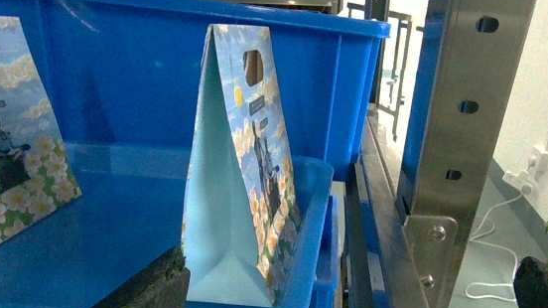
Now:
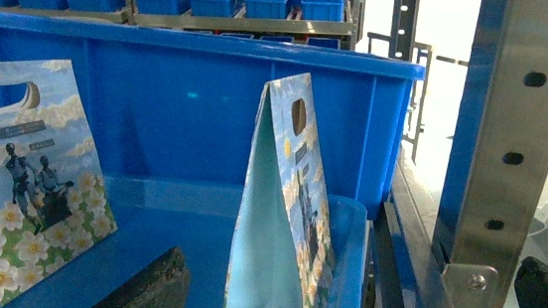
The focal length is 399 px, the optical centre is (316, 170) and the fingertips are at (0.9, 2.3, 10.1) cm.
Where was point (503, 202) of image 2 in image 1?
[460, 151]
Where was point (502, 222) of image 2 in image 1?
[460, 171]
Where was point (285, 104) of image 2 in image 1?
[234, 50]
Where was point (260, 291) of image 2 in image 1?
[218, 243]
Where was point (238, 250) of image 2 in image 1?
[192, 201]
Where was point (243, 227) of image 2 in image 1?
[196, 177]
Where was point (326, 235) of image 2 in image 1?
[289, 192]
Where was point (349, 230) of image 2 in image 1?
[315, 188]
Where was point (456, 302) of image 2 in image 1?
[416, 253]
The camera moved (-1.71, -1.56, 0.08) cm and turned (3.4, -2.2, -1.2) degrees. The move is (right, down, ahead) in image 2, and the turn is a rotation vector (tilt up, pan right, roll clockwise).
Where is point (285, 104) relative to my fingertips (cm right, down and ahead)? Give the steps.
Same point in image 1: (234, 50)
Lens distortion: small
Without the rotation = (234, 50) rotated by (-3.4, 2.2, 1.2) degrees = (253, 75)
Parallax in x = 253 - 285 = -32 px
Pixels from centre = 253 - 316 = -63 px
Depth = (focal length · move right - pixels from centre · move ahead) / parallax = (399 · (-1.71) - (-63) · 0.08) / (-32) = (-682.29 - (-5.04)) / (-32) = -677.25 / (-32) = 21.2 cm
Right of the camera = (x - centre x) · depth / focal length = (285 - 316) · 21.2 / 399 = -1.6 cm
Down from the camera = (y - centre y) · depth / focal length = (104 - 170) · 21.2 / 399 = -3.5 cm
From the fingertips = (right, down, depth) - fingertips = (-1.6, -3.5, 21.2) - (0.9, 2.3, 10.1) = (-2.5, -5.8, 11.1) cm
Between the fingers? no
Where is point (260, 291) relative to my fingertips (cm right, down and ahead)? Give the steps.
Same point in image 1: (218, 243)
Lens distortion: small
Without the rotation = (218, 243) rotated by (-3.4, 2.2, 1.2) degrees = (231, 265)
Parallax in x = 231 - 260 = -29 px
Pixels from centre = 231 - 316 = -85 px
Depth = (focal length · move right - pixels from centre · move ahead) / parallax = (399 · (-1.71) - (-85) · 0.08) / (-29) = (-682.29 - (-6.8)) / (-29) = -675.49 / (-29) = 23.3 cm
Right of the camera = (x - centre x) · depth / focal length = (260 - 316) · 23.3 / 399 = -3.3 cm
Down from the camera = (y - centre y) · depth / focal length = (291 - 170) · 23.3 / 399 = 7.1 cm
From the fingertips = (right, down, depth) - fingertips = (-3.3, 7.1, 23.3) - (0.9, 2.3, 10.1) = (-4.2, 4.8, 13.2) cm
Between the fingers? no
